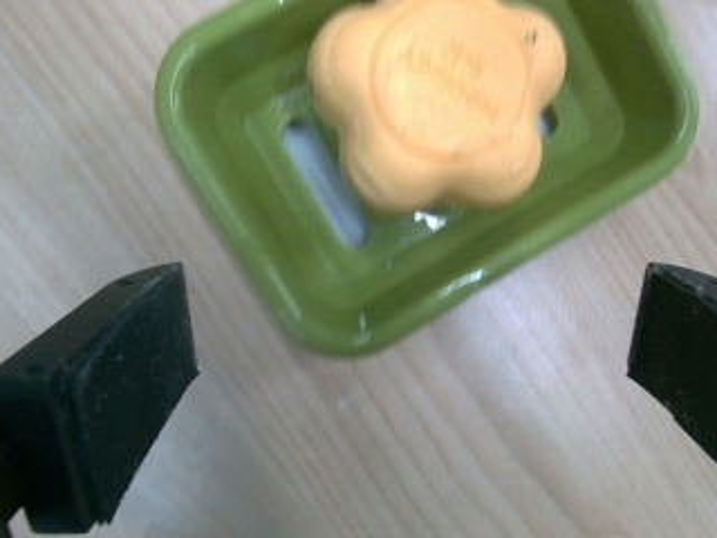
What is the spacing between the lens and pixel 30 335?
0.501ft

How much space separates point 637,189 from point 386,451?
0.110m

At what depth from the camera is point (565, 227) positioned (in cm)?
11.3

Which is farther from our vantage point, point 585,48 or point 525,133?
point 585,48

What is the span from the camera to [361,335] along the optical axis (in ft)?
0.358

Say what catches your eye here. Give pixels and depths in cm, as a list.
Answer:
- green soap dish (252,265): 11.2 cm

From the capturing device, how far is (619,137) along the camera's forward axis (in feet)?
0.427

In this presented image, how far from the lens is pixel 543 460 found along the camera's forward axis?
165mm

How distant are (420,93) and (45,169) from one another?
4.57 inches

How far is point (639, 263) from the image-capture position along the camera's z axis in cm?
16.3

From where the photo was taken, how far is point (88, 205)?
15.1cm

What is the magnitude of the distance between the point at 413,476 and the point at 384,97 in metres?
0.123

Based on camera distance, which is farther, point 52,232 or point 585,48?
point 52,232

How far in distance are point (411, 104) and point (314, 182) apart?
5.2 cm

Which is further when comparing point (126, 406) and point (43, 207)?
point (43, 207)

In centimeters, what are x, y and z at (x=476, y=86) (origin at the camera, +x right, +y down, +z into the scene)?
(2.6, -4.0, 10.4)

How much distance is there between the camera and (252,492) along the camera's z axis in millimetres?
160

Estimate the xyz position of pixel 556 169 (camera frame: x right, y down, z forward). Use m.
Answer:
(0.057, -0.028, 0.136)
